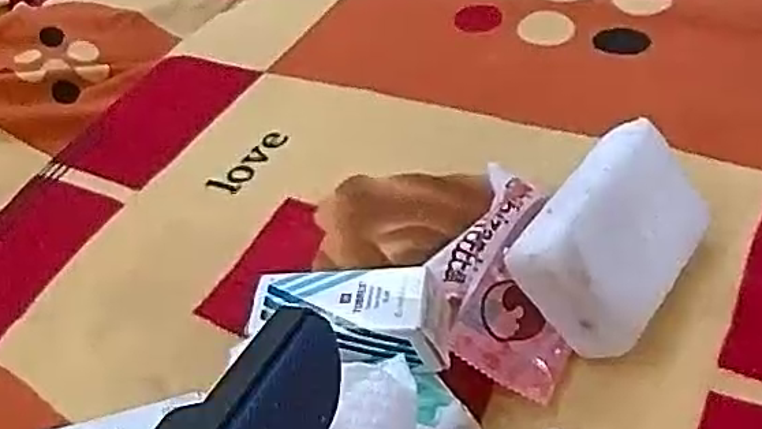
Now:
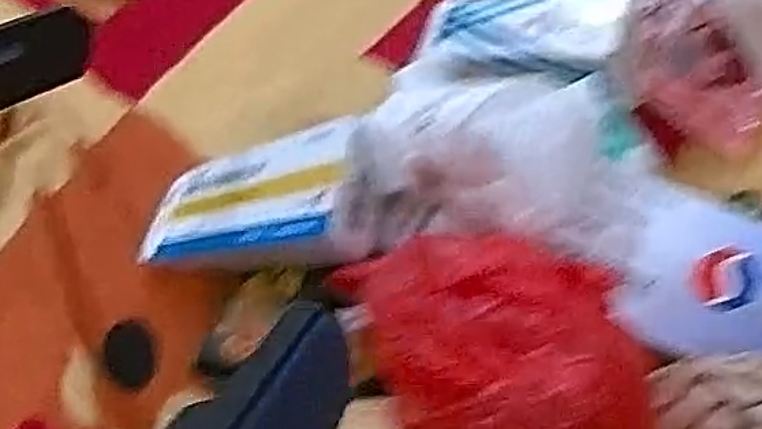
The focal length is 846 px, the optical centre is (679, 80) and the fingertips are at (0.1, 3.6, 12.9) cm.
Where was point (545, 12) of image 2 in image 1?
[358, 288]
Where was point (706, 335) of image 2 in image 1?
out of view
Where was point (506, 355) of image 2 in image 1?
out of view
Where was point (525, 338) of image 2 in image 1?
out of view
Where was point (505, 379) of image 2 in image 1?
out of view
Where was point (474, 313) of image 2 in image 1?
out of view
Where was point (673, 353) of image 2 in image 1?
out of view
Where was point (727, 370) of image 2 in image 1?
out of view
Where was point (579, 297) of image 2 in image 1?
out of view
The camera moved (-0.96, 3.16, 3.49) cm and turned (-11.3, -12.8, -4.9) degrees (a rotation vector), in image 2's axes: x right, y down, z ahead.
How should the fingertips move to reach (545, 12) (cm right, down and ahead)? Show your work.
Same point in image 1: (358, 288)
Lens distortion: too large to triangulate
Depth ≈ 27.6 cm
Right of the camera = (x − centre x) × depth ÷ focal length = (545 − 679) × 27.6 ÷ 846 = -4.4 cm
Down from the camera = (y − centre y) × depth ÷ focal length = (12 − 80) × 27.6 ÷ 846 = -2.2 cm
From the fingertips = (right, down, depth) − fingertips = (-4.4, -2.2, 27.6) − (0.1, 3.6, 12.9) = (-4.5, -5.8, 14.7) cm
Would the fingertips close on that exact spot? no
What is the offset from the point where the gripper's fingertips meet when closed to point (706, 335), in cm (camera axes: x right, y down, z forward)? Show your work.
Same point in image 1: out of view, so can't triangulate
Depth ≈ 22.0 cm
Right of the camera ≈ 0.7 cm
Down from the camera ≈ 6.8 cm
From the fingertips = (right, down, depth) − fingertips = (0.7, 6.8, 22.0) − (0.1, 3.6, 12.9) = (0.6, 3.2, 9.1) cm
Would the fingertips close on that exact spot? no
